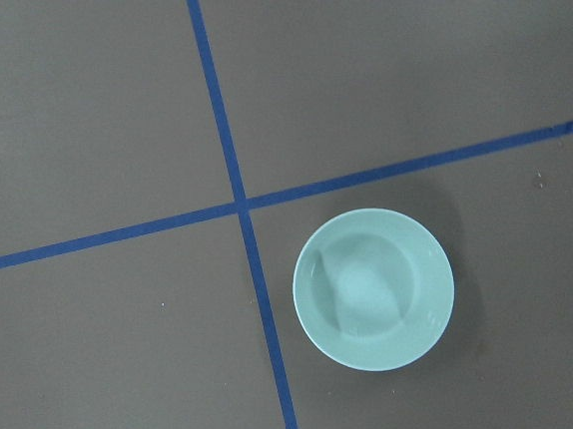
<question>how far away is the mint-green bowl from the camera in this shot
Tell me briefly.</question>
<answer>Maybe 15.3 inches.</answer>
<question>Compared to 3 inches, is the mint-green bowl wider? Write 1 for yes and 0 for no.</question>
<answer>1</answer>
